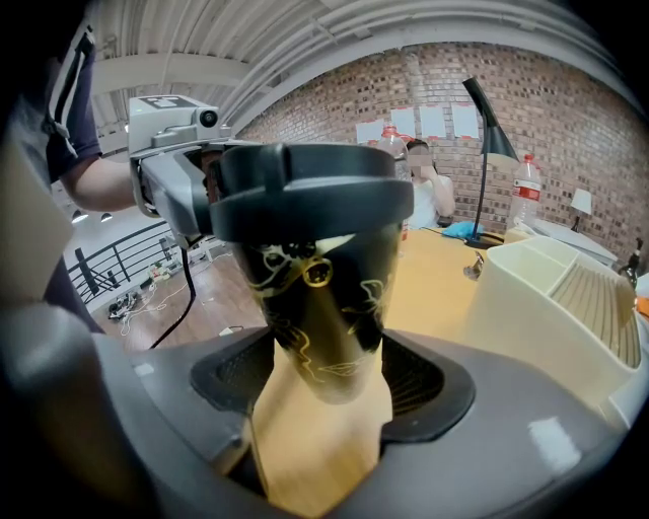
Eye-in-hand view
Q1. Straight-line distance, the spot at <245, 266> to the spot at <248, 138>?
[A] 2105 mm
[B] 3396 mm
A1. [B] 3396 mm

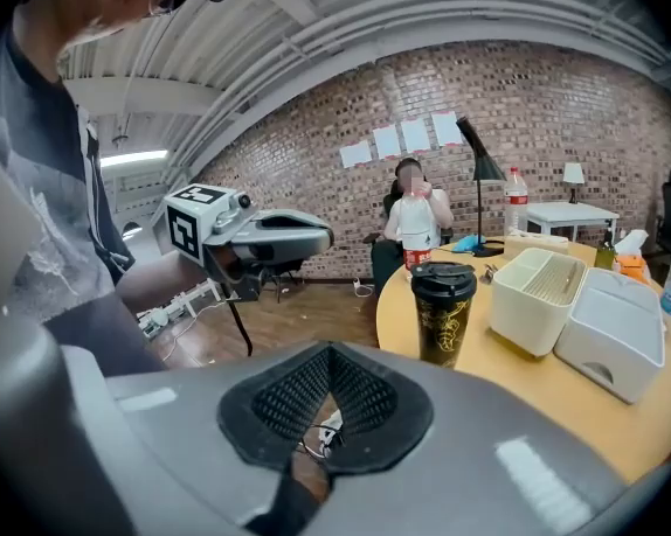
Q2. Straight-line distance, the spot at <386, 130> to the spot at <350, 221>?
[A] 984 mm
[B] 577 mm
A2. [A] 984 mm

